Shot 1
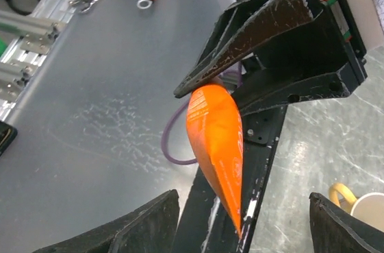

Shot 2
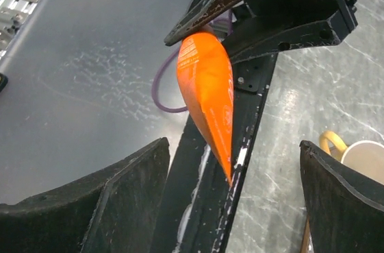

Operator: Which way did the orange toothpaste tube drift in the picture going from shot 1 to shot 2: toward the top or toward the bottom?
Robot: toward the top
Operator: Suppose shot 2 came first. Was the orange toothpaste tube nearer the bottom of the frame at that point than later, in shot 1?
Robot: no
